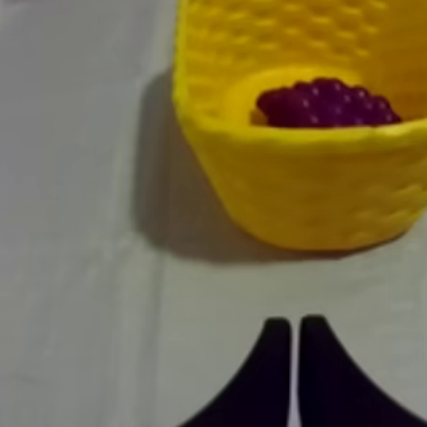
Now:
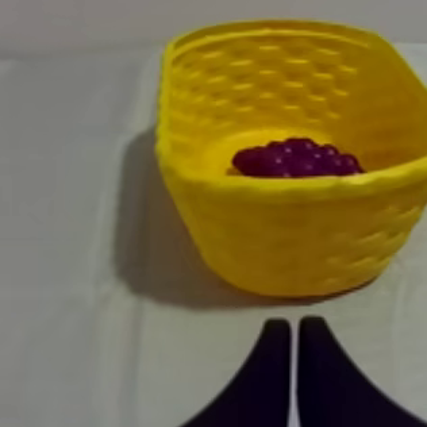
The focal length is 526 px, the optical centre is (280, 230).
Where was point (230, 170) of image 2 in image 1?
[254, 116]
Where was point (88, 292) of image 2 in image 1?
[105, 247]
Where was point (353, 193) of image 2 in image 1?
[387, 146]
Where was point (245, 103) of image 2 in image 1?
[268, 39]
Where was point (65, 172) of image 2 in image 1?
[80, 117]
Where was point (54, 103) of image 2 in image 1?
[68, 44]
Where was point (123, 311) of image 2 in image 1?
[142, 266]
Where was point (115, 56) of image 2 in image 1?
out of view
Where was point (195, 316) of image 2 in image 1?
[217, 271]
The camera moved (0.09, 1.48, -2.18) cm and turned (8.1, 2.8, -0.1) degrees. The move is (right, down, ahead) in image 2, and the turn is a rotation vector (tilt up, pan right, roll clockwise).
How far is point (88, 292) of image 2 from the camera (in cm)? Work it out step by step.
In image 1: (105, 247)
Lens distortion: too large to triangulate
Depth ~ 35.8 cm
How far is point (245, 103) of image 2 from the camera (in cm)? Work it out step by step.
In image 1: (268, 39)
Lens distortion: too large to triangulate
Depth ~ 47.7 cm
